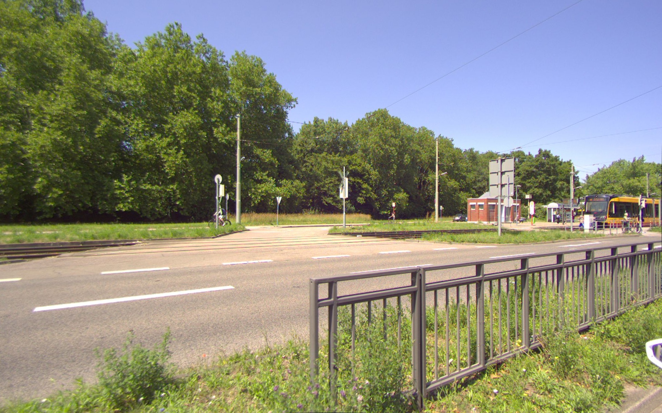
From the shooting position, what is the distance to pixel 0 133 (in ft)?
89.0

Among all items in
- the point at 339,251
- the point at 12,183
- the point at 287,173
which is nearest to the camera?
the point at 339,251

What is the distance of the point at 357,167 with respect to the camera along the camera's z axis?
62977mm

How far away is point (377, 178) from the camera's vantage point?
2746 inches

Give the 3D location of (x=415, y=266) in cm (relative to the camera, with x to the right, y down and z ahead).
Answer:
(224, 151, 930)

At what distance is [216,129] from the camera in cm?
3825

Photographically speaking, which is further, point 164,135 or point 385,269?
point 164,135

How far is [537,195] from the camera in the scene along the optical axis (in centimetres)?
7440

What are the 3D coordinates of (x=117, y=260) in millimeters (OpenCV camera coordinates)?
(-6145, 1406, 9672)

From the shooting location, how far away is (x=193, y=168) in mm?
35456

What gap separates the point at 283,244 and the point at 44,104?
95.8 feet

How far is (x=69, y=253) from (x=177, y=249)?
3.22 meters

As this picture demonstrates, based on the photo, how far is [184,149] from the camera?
120 ft

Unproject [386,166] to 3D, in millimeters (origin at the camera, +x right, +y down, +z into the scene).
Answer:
(10465, -7986, 66647)

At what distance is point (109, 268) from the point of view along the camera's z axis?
28.2 ft

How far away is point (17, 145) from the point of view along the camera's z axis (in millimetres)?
28697

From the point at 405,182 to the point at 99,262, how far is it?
66.8 meters

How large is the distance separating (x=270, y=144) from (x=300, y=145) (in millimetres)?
20759

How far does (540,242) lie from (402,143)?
5500 centimetres

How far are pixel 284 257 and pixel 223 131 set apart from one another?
30959 mm

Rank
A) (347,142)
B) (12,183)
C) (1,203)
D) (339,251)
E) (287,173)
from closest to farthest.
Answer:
1. (339,251)
2. (12,183)
3. (1,203)
4. (287,173)
5. (347,142)

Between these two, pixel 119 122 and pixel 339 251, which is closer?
pixel 339 251

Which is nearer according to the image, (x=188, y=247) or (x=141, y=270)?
(x=141, y=270)
